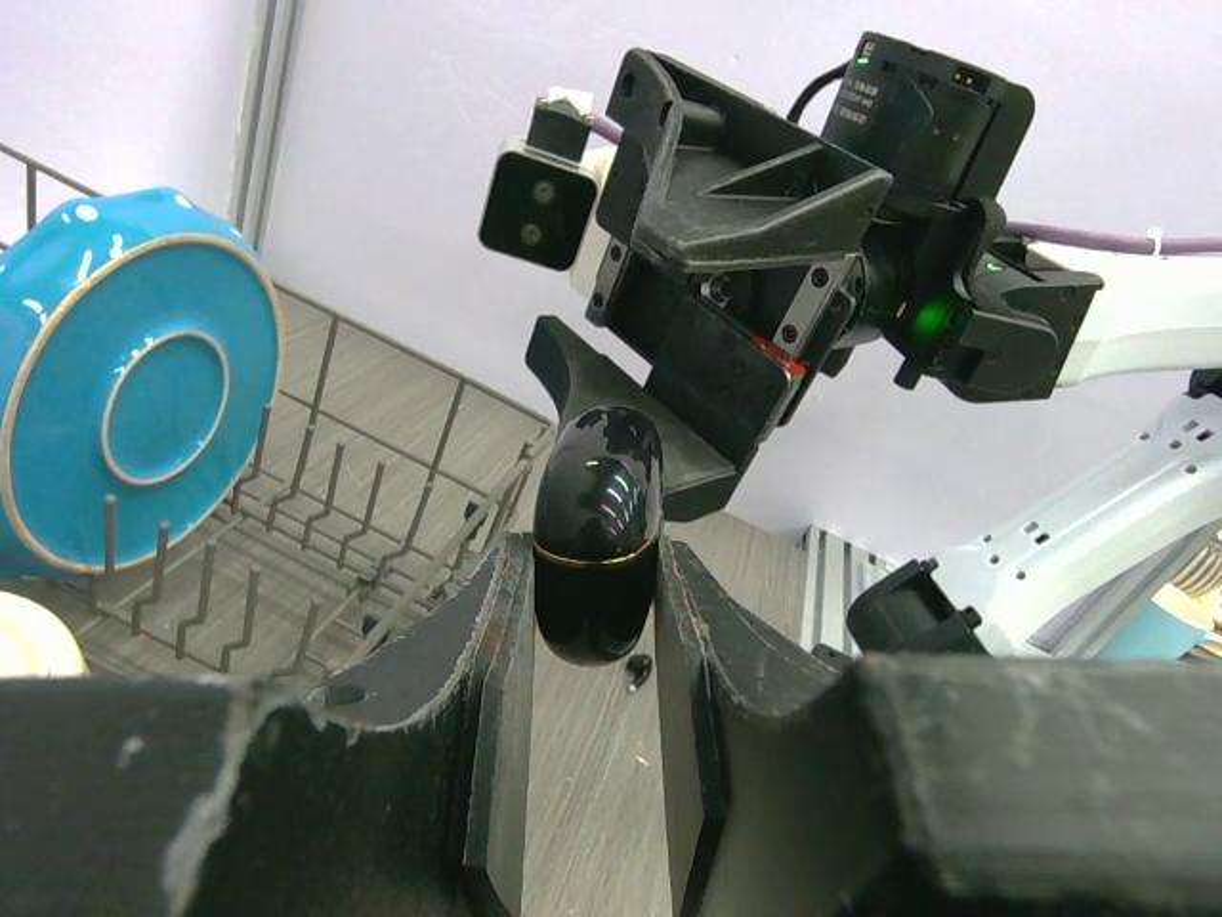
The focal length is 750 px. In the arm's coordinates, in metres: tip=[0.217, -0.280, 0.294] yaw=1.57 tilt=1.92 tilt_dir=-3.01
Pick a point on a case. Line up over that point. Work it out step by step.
Case: at (596, 507)
Where the gripper would land: (595, 554)
Error right in the image: about -0.006 m
Error up in the image: about -0.012 m, after correcting for the viewing angle (in raw pixels, the point is above the landing spot)
Image right, in the arm's axes = (cos(yaw), sin(yaw)) = (cos(1.57), sin(1.57)) = (0.001, 1.000)
Image up, in the arm's axes = (-sin(yaw), cos(yaw)) = (-1.000, 0.001)
Move = error right * image right + error up * image up = -0.006 * (0.001, 1.000) + (-0.012) * (-1.000, 0.001) = (0.012, -0.006) m
Goal = tip + move = (0.217, -0.280) + (0.012, -0.006) = (0.229, -0.286) m
Distance to move = sqrt(0.012^2 + (-0.006)^2) = 0.013 m
Lined up already (within 0.02 m)? 0.013 < 0.02, so yes
